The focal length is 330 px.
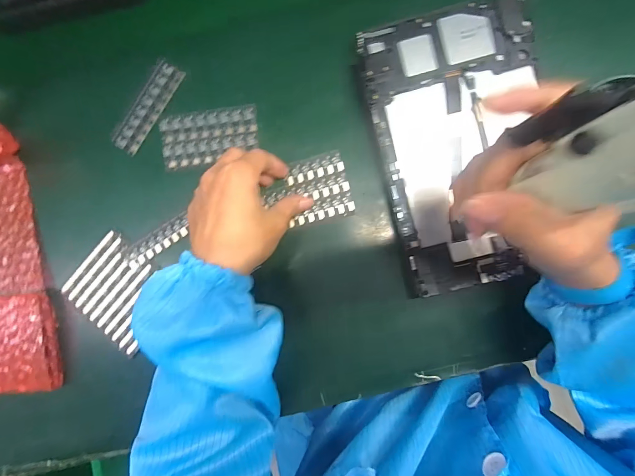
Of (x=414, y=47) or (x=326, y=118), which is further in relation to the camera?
(x=326, y=118)

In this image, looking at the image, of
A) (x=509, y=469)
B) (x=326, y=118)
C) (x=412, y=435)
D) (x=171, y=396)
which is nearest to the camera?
(x=509, y=469)

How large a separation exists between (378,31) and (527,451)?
0.36m

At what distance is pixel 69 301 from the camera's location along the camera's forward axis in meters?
0.34

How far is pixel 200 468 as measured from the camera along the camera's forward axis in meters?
0.25

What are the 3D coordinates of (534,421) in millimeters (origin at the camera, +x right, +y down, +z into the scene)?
(173, 147, 244)

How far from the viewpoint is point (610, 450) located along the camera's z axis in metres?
0.26

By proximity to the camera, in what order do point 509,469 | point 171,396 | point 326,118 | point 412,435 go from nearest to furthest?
point 509,469
point 171,396
point 412,435
point 326,118

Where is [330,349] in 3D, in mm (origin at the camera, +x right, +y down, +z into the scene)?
(15, 113, 324)

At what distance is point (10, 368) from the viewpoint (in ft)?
1.09

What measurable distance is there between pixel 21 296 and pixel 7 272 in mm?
36

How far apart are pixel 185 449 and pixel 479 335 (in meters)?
0.27

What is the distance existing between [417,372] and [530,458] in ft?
0.36

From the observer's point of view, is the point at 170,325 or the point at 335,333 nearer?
the point at 170,325

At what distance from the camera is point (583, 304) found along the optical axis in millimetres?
214

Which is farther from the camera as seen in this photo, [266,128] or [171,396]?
[266,128]

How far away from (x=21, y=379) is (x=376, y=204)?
15.19 inches

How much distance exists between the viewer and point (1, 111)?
349 millimetres

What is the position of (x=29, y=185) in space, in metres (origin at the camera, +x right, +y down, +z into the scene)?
(-0.286, -0.051, 0.351)

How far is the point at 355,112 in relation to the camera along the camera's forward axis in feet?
1.08

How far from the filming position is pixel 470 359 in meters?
0.30

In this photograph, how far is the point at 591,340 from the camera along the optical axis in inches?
7.82

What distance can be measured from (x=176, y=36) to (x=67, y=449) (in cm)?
43.4
